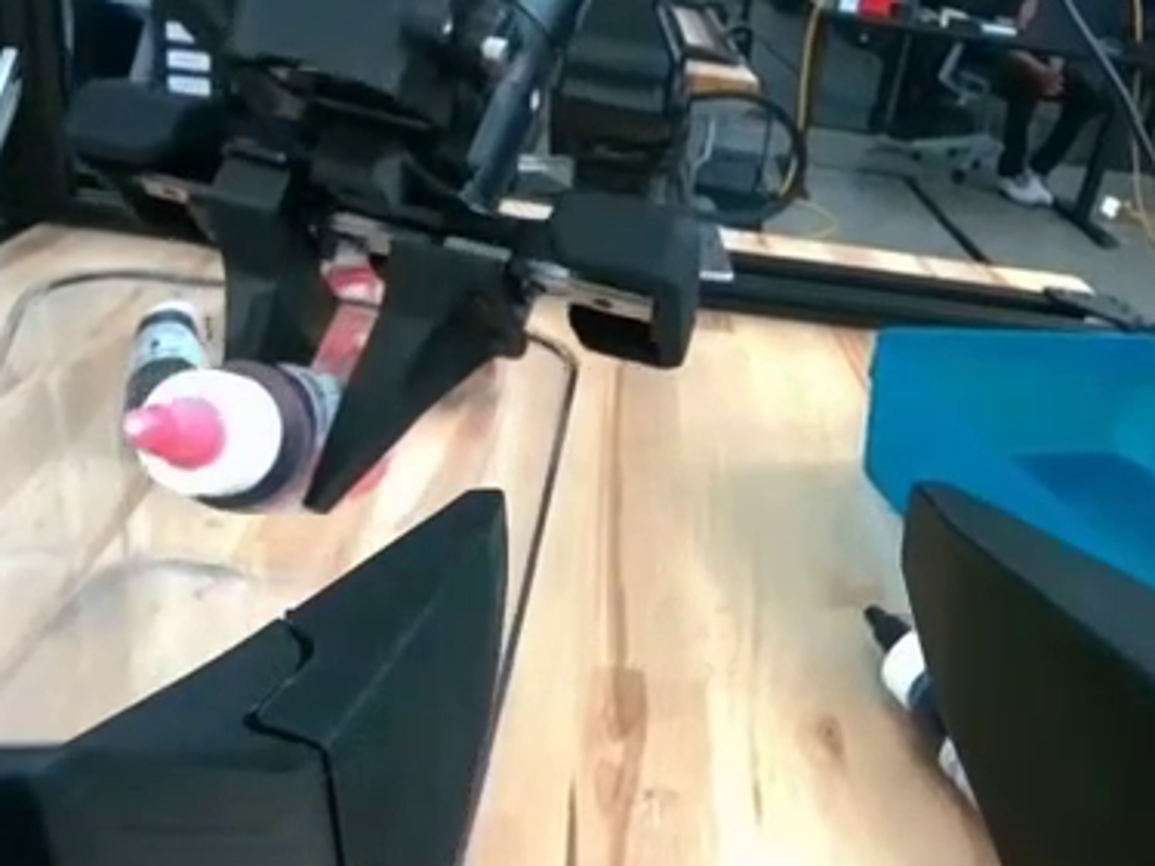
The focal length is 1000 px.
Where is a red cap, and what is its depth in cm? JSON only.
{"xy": [170, 426], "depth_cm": 19.8}
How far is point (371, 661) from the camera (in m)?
0.068
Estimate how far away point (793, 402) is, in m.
0.553
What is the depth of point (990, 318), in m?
0.674
